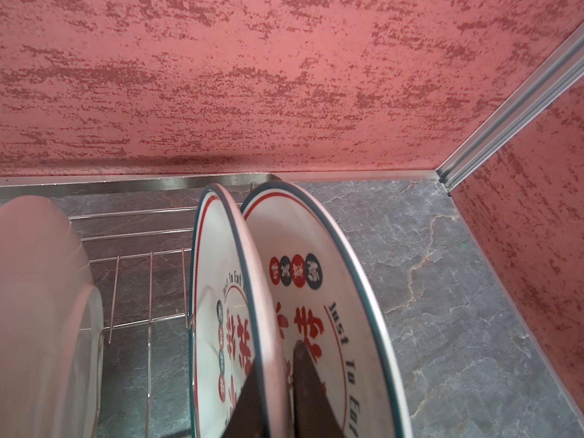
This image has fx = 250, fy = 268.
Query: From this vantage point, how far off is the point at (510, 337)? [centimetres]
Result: 33.7cm
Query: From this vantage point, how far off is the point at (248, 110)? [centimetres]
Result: 29.4cm
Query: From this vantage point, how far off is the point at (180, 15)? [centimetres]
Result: 20.3cm
